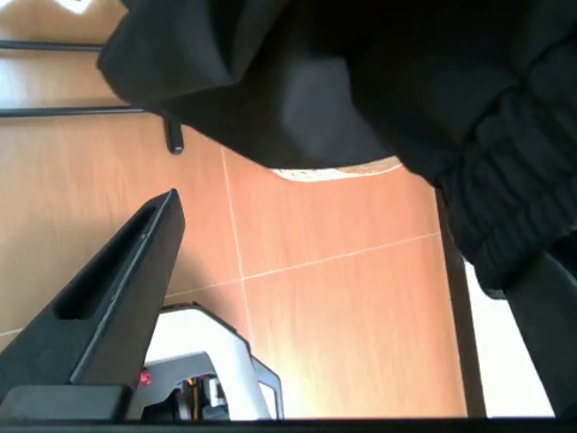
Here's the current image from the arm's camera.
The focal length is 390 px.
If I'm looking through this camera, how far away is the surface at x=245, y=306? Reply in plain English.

Its depth is about 115.9 cm.

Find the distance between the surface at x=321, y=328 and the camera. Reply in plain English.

Around 125.5 cm.

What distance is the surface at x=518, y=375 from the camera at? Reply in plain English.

It's about 125.1 cm away.

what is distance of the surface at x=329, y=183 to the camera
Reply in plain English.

Looks like 131.3 cm.

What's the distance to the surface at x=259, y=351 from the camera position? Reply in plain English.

I'd estimate 116.1 cm.

